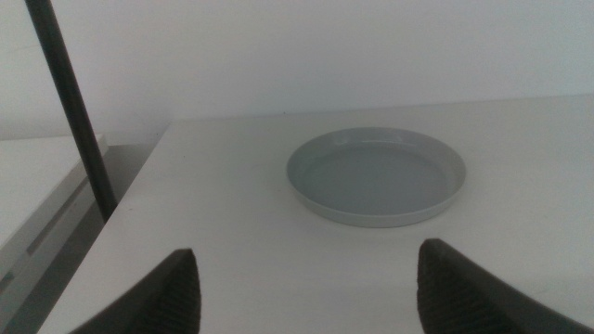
Aligning the TCP with the dark pole at pixel (71, 102) requires a shift to the left.
By my estimate, the dark pole at pixel (71, 102) is 15.5 inches from the camera.
